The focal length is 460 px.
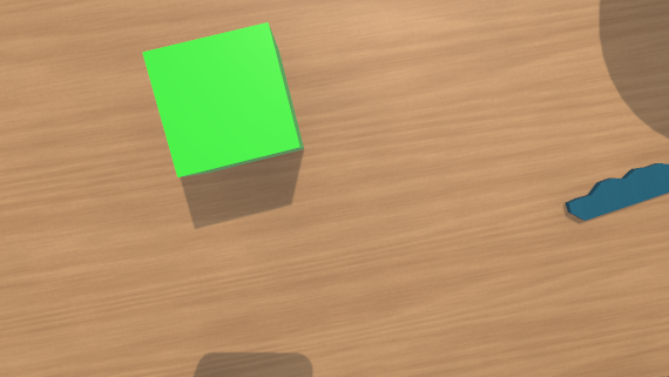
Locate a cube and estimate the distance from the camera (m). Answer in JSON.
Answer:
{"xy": [223, 100], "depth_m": 0.093}

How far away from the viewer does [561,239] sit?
12.2 centimetres

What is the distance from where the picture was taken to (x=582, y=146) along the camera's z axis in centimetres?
12.1

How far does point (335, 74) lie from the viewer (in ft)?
0.386

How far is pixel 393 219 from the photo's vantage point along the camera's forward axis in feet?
0.396

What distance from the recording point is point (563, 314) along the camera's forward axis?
0.407ft

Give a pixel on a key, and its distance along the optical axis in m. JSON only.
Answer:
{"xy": [660, 177], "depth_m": 0.120}

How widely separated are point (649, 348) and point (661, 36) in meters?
0.084

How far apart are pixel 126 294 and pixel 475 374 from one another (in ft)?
0.311

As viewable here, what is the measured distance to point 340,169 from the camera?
119 mm

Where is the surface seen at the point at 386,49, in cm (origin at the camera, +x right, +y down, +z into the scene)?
(1.3, -3.5, 11.8)

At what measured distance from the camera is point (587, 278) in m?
0.123

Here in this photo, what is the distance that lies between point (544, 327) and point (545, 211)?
31mm

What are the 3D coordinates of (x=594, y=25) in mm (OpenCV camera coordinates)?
(67, -42, 119)

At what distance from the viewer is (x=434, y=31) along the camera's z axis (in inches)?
4.64

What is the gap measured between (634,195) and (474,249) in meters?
0.044
